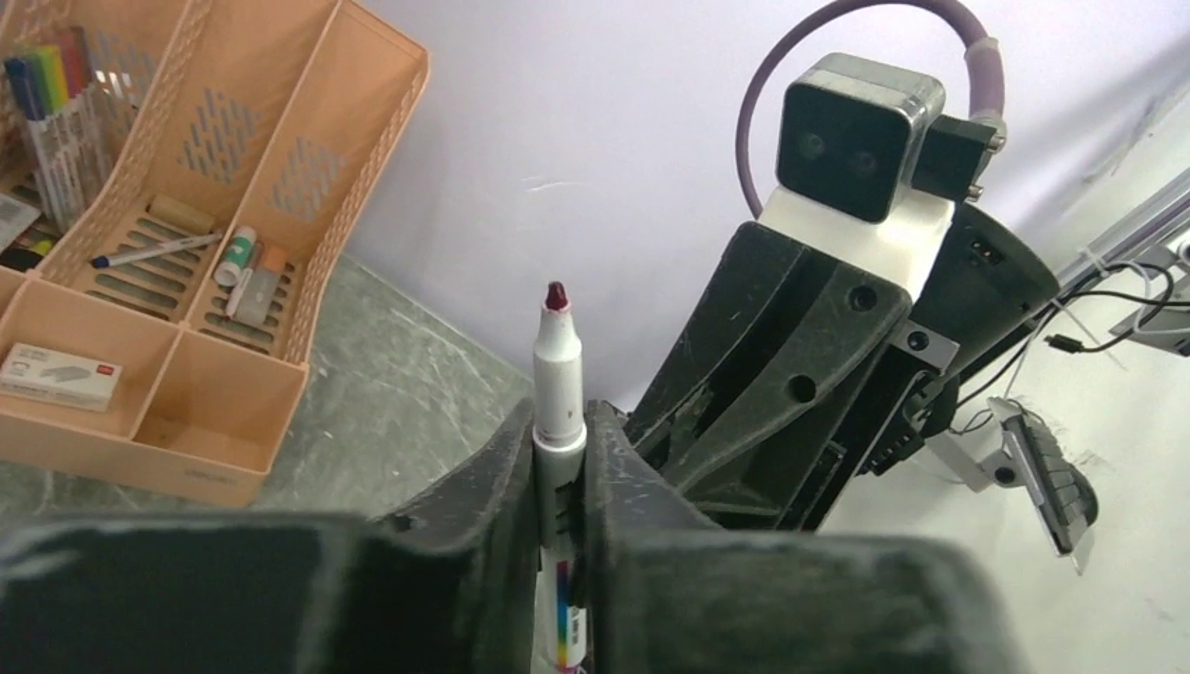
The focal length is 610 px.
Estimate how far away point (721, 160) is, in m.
0.706
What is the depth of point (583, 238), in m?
0.761
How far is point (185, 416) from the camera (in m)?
0.441
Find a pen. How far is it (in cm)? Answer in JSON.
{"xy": [557, 372], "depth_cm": 9.8}
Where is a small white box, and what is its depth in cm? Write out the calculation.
Pixel: (56, 377)
Opposite edges: (53, 403), (64, 352)
Apparent size = √((64 − 53)² + (403 − 352)²) = 52 px
Physical size ≈ 3.3 cm
Distance = focal length × physical size ÷ apparent size = 610 × 3.3 ÷ 52 = 38.7 cm
